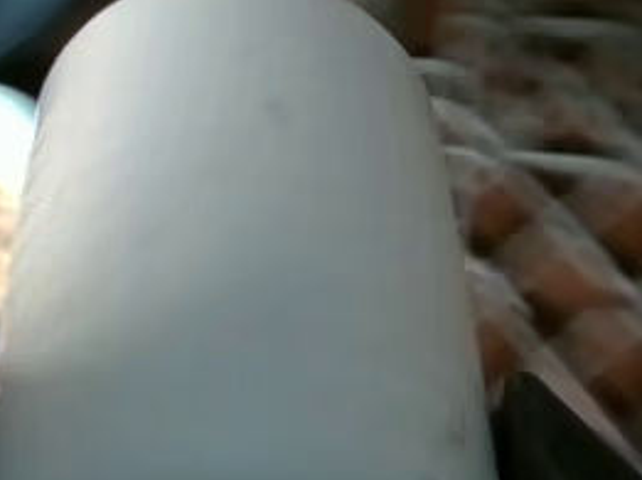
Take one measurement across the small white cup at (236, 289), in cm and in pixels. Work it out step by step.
Physical size: about 5.4 cm
Opposite edges: (11, 289), (468, 289)
Apparent size = 468 - 11 = 457 px
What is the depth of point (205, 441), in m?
0.072
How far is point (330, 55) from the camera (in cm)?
10.3
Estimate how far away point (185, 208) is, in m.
0.086
